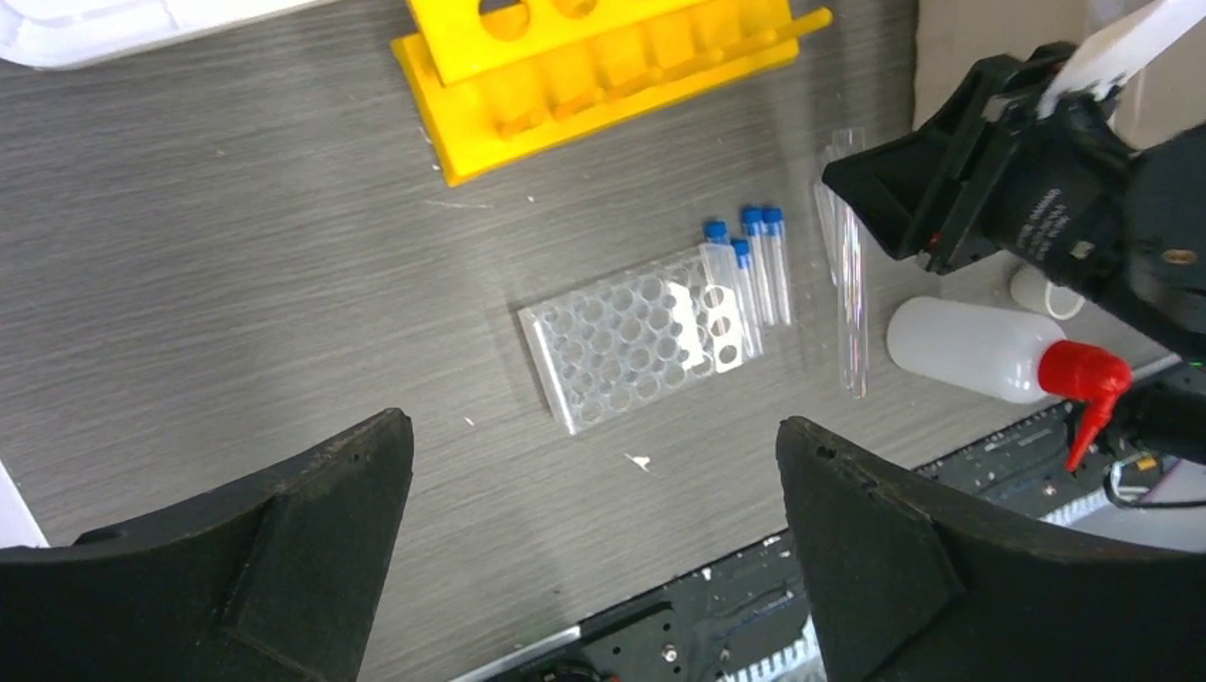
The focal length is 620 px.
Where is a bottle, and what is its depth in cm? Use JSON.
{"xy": [994, 351], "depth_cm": 38.4}
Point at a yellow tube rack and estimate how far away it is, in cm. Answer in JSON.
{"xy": [508, 112], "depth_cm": 33.3}
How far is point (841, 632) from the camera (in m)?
0.109
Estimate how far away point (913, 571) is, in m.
0.083
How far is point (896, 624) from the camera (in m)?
0.089
